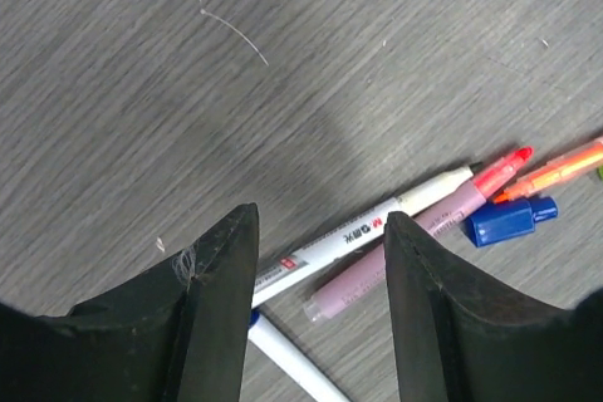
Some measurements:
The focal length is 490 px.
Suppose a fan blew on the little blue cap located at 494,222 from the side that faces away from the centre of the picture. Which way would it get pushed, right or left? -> left
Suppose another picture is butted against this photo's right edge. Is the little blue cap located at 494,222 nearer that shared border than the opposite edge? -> yes
